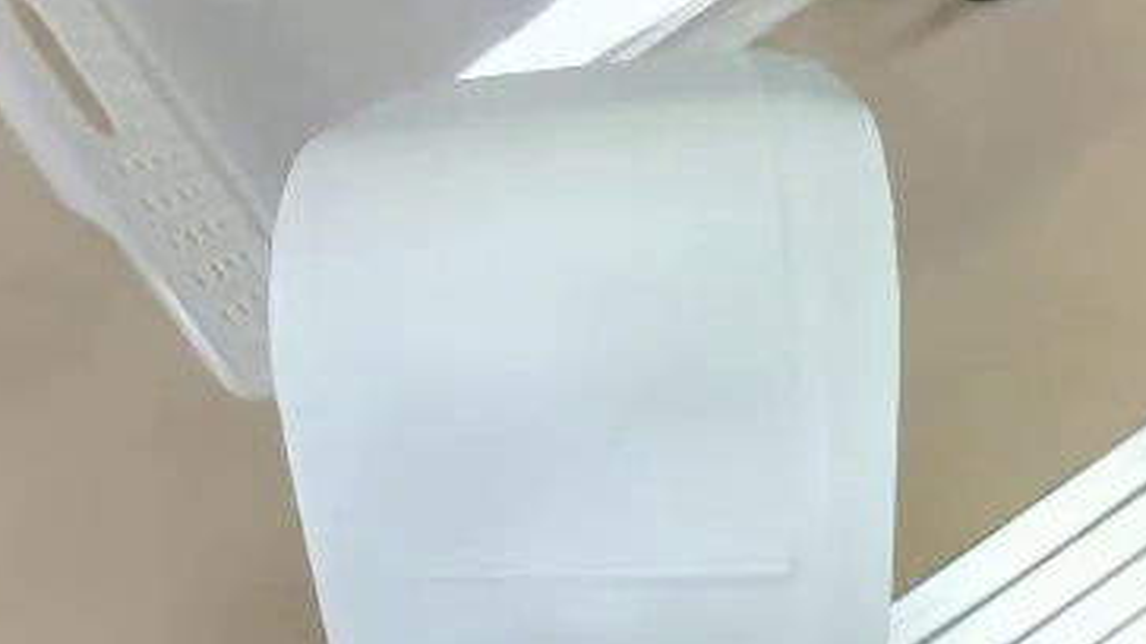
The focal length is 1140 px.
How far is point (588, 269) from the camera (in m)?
0.082
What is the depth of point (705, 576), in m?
0.088
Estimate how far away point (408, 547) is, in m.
0.090
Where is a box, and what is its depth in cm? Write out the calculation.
Pixel: (588, 566)
Endpoints: (317, 591), (891, 591)
Apparent size = 891 - 317 = 574 px
Real size ≈ 4.6 cm
Depth = focal length · real size / apparent size = 1140 · 4.6 / 574 = 9.1 cm
